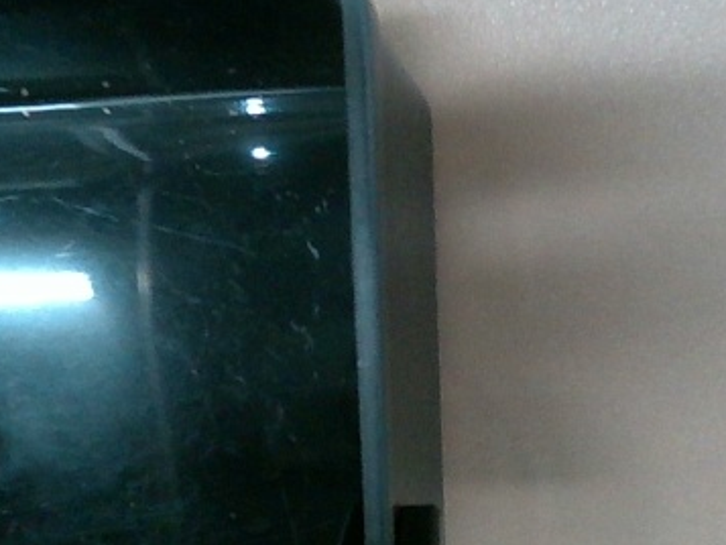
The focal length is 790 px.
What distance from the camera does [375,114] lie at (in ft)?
0.411

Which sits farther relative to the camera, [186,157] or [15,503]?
[15,503]

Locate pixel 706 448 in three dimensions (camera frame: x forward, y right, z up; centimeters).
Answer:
(21.9, 9.9, -5.1)

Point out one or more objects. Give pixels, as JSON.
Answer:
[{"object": "wall", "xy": [401, 277]}]

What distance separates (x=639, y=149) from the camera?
0.200 m

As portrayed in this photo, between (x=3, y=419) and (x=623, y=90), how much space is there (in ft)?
0.701

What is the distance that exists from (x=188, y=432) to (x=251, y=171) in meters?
0.082

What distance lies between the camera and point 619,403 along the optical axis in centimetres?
22.2

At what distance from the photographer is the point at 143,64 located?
0.623 ft

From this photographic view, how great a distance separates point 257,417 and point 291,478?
0.069 ft

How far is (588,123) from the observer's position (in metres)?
0.202

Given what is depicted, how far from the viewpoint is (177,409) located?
9.74 inches

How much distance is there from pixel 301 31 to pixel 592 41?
3.13 inches

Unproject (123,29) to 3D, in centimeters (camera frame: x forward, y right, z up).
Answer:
(16.3, -4.8, 4.9)

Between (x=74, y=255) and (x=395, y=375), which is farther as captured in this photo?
(x=74, y=255)

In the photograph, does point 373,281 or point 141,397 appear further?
point 141,397

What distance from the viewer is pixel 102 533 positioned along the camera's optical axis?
0.259m

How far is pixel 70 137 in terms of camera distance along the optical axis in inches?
9.31
